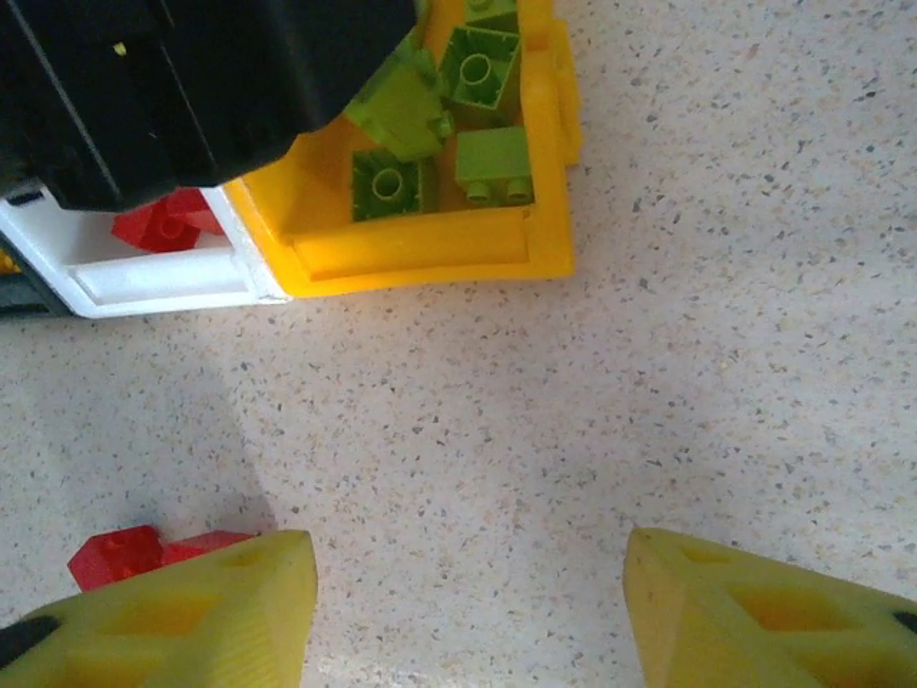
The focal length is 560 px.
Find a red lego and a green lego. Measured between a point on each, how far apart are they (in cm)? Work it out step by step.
Red lego: at (119, 555), depth ≈ 25.6 cm
Green lego: at (390, 187), depth ≈ 24.1 cm
Difference across the image ≈ 20.8 cm
Depth difference = 25.6 − 24.1 = 1.5 cm
Total distance = √(difference across the image² + depth difference²) = √(20.8² + 1.5²) = 20.9 cm
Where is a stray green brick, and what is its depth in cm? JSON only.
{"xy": [482, 58], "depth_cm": 22.3}
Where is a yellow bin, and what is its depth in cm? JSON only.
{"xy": [291, 204], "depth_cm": 22.2}
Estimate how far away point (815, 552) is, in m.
0.19
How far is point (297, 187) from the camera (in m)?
0.23
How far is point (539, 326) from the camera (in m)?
0.23
